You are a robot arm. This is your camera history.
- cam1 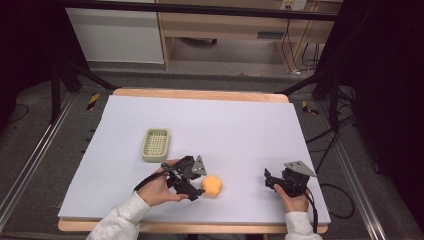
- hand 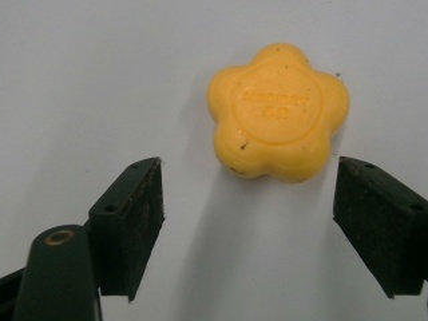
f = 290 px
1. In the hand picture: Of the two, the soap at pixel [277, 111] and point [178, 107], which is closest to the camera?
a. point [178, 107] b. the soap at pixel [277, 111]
b.
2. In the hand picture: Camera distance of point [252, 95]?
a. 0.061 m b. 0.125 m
b.
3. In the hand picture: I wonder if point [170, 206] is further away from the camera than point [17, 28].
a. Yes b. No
b.
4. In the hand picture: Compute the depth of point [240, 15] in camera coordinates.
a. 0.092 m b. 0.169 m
b.
